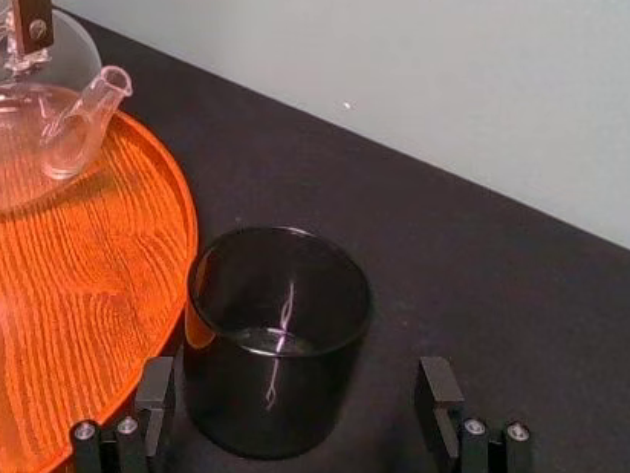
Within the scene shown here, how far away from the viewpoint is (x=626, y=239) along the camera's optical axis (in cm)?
38.2

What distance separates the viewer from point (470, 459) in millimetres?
153

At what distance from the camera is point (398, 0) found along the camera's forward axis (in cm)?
37.8

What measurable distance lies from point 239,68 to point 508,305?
0.904ft

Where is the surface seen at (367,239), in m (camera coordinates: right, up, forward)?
(0.029, -0.001, 0.342)

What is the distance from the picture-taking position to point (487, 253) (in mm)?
351

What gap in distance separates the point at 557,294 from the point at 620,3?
158 millimetres

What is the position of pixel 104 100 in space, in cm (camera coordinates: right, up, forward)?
(-9.6, 6.2, 26.4)

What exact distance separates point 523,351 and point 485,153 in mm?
151

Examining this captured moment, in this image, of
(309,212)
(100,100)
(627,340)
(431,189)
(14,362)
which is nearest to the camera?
(14,362)

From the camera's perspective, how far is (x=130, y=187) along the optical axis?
0.339m

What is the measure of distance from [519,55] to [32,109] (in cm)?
27.3

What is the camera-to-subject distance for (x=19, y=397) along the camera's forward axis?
0.227 m

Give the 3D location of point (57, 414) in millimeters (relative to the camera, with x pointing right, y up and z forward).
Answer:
(-97, -67, 224)

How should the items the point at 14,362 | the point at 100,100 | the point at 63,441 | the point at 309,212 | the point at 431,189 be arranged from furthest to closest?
1. the point at 431,189
2. the point at 309,212
3. the point at 100,100
4. the point at 14,362
5. the point at 63,441

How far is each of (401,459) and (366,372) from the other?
0.042 metres

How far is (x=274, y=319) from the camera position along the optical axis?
0.269m

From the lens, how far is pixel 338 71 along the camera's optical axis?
0.424 m

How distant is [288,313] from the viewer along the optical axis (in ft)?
0.870

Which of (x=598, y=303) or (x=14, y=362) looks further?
(x=598, y=303)

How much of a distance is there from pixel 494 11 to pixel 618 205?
0.457 feet

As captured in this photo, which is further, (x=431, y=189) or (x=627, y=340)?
(x=431, y=189)
